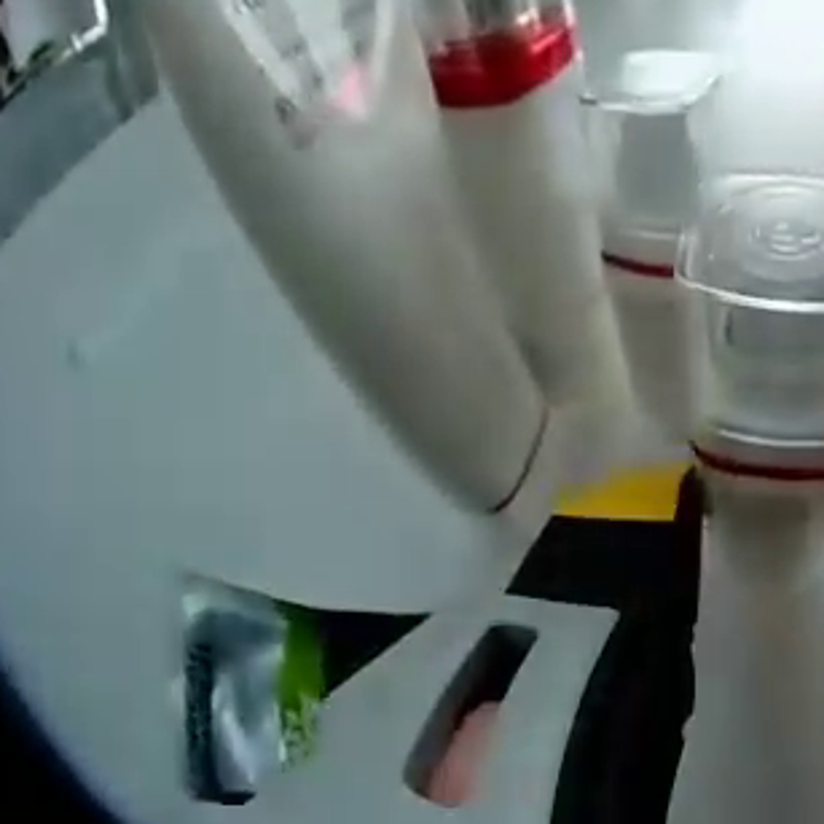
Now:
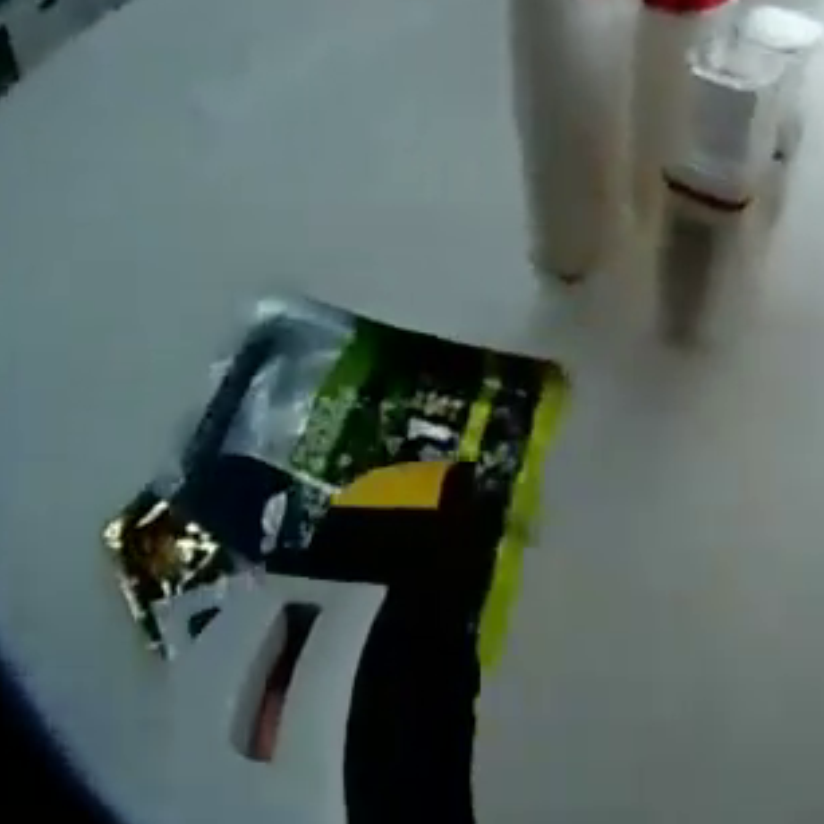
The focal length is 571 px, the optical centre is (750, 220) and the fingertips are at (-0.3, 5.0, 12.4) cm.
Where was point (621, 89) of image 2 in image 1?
[448, 241]
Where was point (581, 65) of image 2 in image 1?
[356, 239]
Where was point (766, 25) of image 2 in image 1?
[638, 79]
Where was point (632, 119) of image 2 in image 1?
[484, 272]
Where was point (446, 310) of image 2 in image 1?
[375, 570]
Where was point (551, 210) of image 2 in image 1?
[427, 442]
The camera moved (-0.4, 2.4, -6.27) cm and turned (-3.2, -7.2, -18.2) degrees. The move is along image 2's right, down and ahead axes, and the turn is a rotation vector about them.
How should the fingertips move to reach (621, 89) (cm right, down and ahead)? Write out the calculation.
Match in image 1: (448, 241)
Lens distortion: too large to triangulate
Depth by eye ≈ 16.7 cm
Right of the camera ≈ -3.9 cm
Down from the camera ≈ -4.0 cm
Offset = (right, down, depth) - fingertips = (-3.9, -4.0, 16.7) - (-0.3, 5.0, 12.4) = (-3.6, -9.0, 4.3) cm
If I closed now, would that point be between the fingertips? no
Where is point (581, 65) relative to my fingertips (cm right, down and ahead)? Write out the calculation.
Match in image 1: (356, 239)
Lens distortion: too large to triangulate
Depth by eye ≈ 14.5 cm
Right of the camera ≈ -4.6 cm
Down from the camera ≈ -4.2 cm
Offset = (right, down, depth) - fingertips = (-4.6, -4.2, 14.5) - (-0.3, 5.0, 12.4) = (-4.3, -9.2, 2.1) cm
If I closed now, would that point be between the fingertips? no
